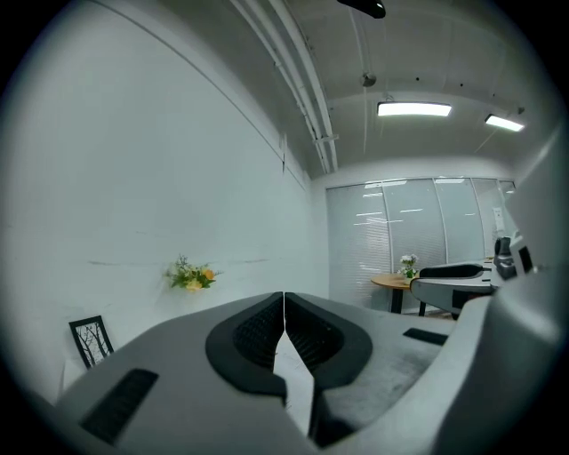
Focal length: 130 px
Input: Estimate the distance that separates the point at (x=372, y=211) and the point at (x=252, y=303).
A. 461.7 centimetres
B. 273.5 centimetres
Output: B.
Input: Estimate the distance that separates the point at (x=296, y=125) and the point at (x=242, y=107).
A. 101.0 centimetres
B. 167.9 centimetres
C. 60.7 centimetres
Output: B.
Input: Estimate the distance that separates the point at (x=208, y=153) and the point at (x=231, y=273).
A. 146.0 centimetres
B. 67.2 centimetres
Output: B.
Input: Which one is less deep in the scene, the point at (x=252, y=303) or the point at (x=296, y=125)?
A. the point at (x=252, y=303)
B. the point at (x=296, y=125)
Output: A.
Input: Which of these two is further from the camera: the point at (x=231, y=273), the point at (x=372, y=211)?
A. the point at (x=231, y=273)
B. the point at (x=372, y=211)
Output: B.
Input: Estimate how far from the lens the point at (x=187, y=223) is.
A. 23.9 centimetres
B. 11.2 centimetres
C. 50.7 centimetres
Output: C.
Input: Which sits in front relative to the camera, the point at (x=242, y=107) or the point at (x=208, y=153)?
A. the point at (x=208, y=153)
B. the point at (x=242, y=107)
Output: A.
